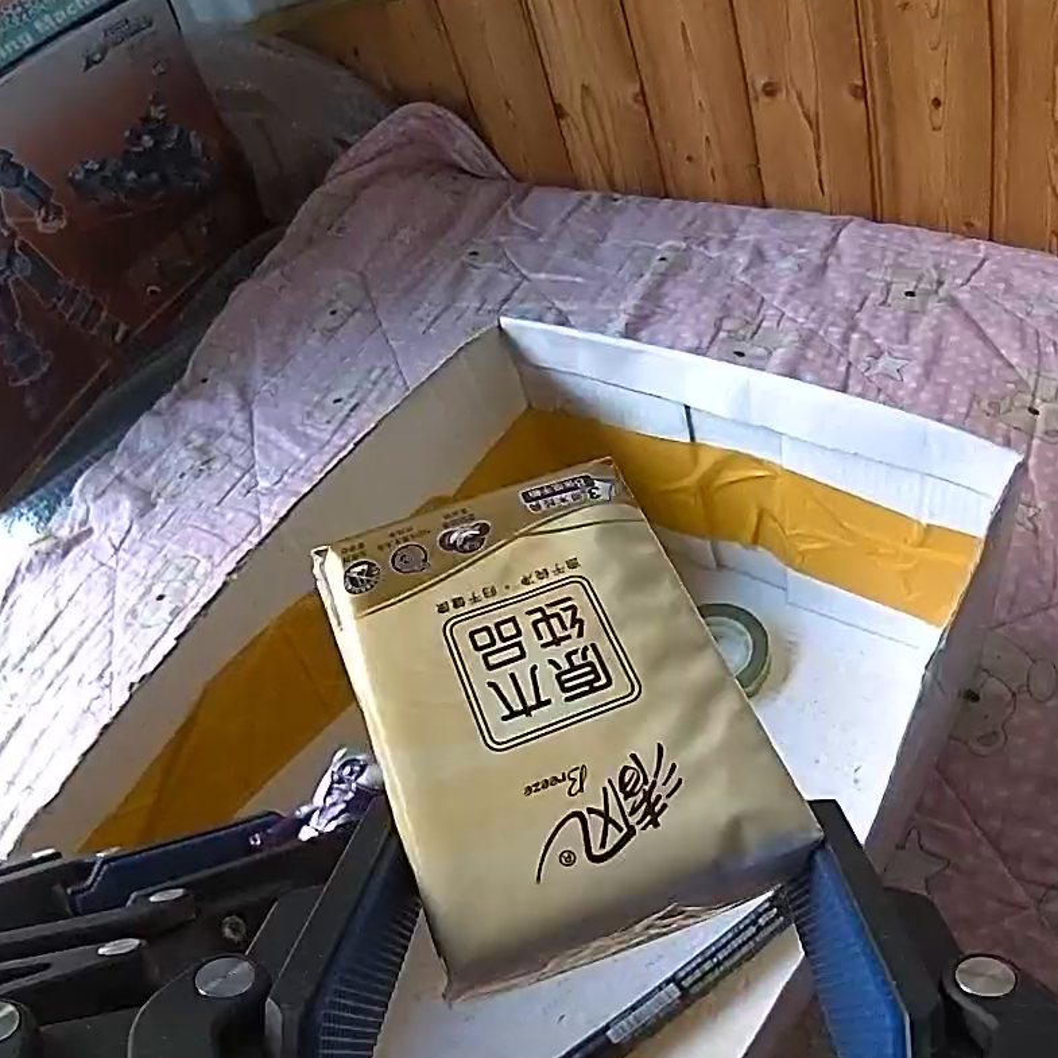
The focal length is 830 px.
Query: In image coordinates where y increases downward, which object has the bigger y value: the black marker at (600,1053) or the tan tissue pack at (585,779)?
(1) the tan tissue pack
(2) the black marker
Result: 2
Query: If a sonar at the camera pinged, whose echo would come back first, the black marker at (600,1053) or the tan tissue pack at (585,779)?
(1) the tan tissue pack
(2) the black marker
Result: 1
